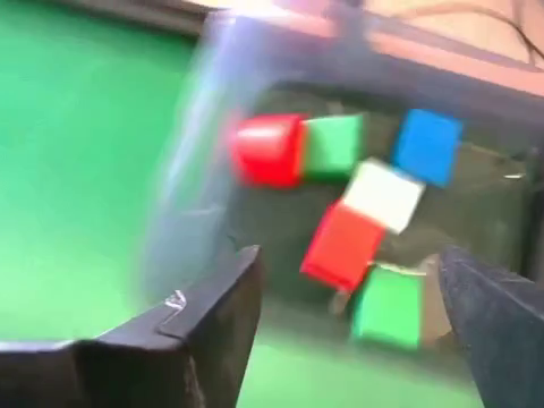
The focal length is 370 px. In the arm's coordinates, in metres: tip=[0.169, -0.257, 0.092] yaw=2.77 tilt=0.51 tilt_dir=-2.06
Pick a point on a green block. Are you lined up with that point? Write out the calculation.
Green block: at (388, 316)
Spot straight below the gripper: (336, 262)
Error right in the image ~ 0.028 m
Error up in the image ~ -0.029 m
Image right, in the arm's axes = (cos(yaw), sin(yaw)) = (cos(2.77), sin(2.77)) = (-0.932, 0.363)
Image up, in the arm's axes = (-sin(yaw), cos(yaw)) = (-0.363, -0.932)
Move = error right * image right + error up * image up = 0.028 * (-0.932, 0.363) + (-0.029) * (-0.363, -0.932) = (-0.016, 0.037) m
New position = tip + move = (0.169, -0.257) + (-0.016, 0.037) = (0.153, -0.220) m
Distance to move = sqrt((-0.016)**2 + 0.037**2) = 0.040 m
Lined up (within 0.02 m)? 0.040 >= 0.02, so no
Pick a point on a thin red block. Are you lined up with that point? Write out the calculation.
Thin red block: at (345, 244)
Spot straight below the gripper: (336, 262)
Error right in the image ~ 0.005 m
Error up in the image ~ 0.009 m
Image right, in the arm's axes = (cos(yaw), sin(yaw)) = (cos(2.77), sin(2.77)) = (-0.932, 0.363)
Image up, in the arm's axes = (-sin(yaw), cos(yaw)) = (-0.363, -0.932)
Move = error right * image right + error up * image up = 0.005 * (-0.932, 0.363) + 0.009 * (-0.363, -0.932) = (-0.008, -0.007) m
New position = tip + move = (0.169, -0.257) + (-0.008, -0.007) = (0.161, -0.264) m
Distance to move = sqrt((-0.008)**2 + (-0.007)**2) = 0.011 m
Lined up (within 0.02 m)? 0.011 < 0.02, so yes
